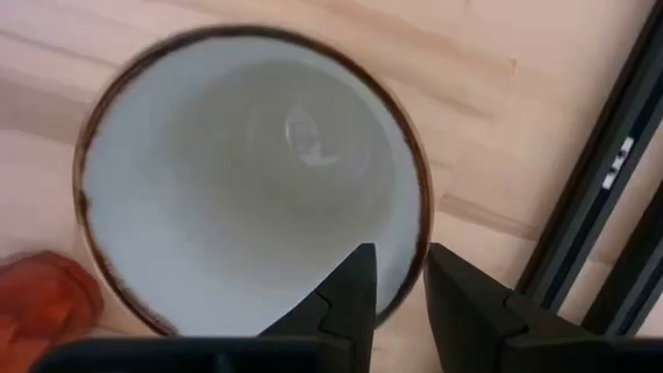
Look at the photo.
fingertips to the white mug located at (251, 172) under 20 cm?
yes
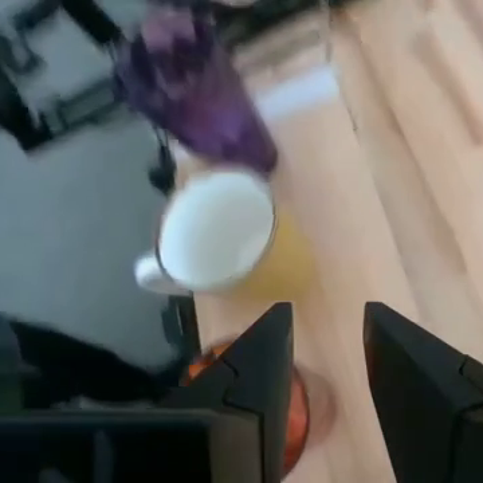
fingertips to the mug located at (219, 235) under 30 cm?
yes
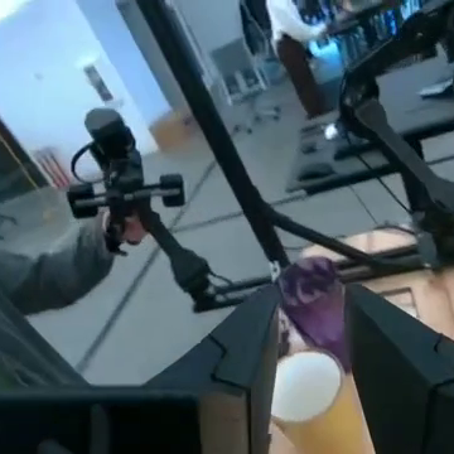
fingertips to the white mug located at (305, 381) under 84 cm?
yes
